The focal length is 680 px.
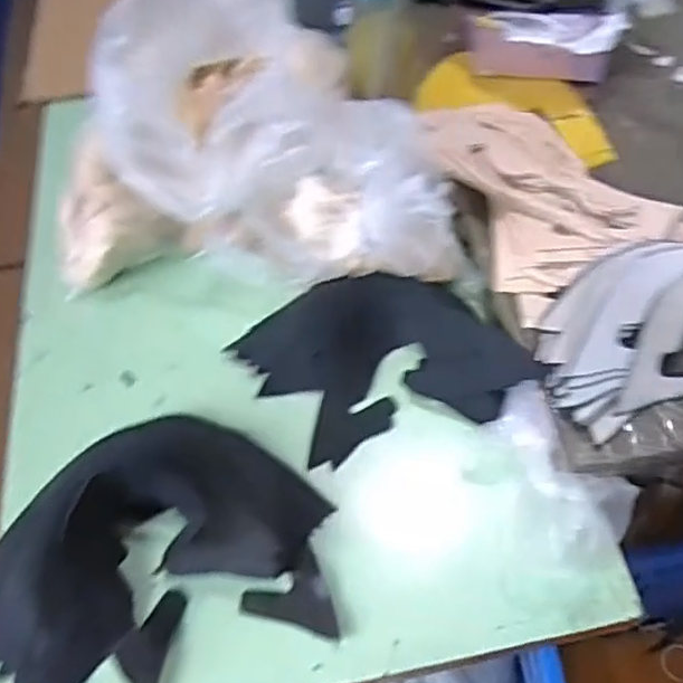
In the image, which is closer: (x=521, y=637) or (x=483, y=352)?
(x=521, y=637)

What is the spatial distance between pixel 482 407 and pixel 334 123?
13.31 inches

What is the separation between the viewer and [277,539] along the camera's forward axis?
572 mm

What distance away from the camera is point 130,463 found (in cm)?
58.7

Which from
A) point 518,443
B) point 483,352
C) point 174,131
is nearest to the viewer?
point 518,443

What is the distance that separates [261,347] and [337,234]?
0.457 feet

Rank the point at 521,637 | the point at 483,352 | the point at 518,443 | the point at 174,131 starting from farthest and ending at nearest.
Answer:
the point at 174,131 → the point at 483,352 → the point at 518,443 → the point at 521,637

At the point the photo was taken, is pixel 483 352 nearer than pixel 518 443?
No

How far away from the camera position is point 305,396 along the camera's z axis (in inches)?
26.54

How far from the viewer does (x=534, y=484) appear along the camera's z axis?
0.576 metres

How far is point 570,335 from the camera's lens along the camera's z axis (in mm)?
596

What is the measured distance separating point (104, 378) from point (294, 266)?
0.725 ft

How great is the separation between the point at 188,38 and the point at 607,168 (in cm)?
47.8

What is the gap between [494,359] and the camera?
0.652m

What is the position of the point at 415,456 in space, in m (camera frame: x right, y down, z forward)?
(0.069, 0.107, 0.625)

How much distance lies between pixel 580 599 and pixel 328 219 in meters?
0.435

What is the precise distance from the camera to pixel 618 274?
24.25 inches

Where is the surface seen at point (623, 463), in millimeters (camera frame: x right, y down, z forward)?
(240, 104, 561)

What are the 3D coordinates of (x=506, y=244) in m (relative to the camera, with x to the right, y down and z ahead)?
(0.170, -0.099, 0.696)

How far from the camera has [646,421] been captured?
58.3cm

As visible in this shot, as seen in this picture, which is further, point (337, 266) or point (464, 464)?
point (337, 266)

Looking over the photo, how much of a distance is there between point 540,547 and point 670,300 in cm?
25.5

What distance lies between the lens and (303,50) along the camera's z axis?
32.03 inches
